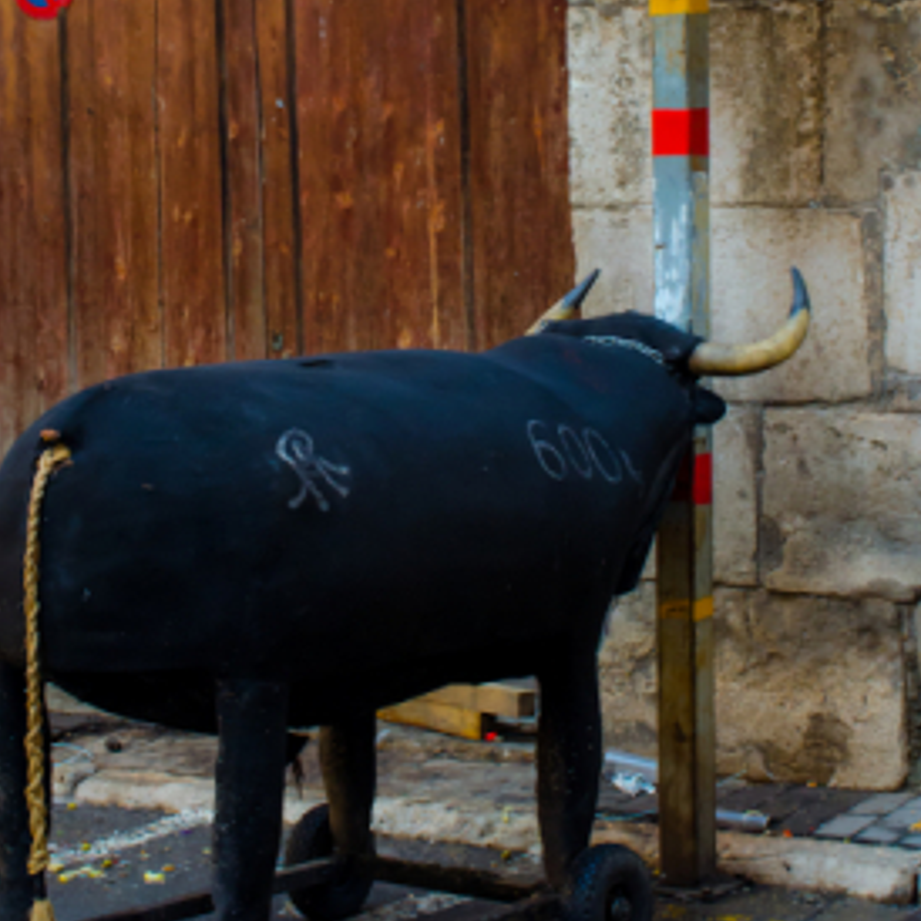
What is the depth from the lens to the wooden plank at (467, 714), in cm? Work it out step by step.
Opposite edges: (379, 717), (538, 706)
Real size across the view ≈ 36.0 cm
Apparent size = sqrt((538 - 379)^2 + (717 - 706)^2) = 159 px
Focal length ≈ 2220 px
Distance from the camera = focal length * real size / apparent size = 2220 * 36.0 / 159 = 502.6 cm
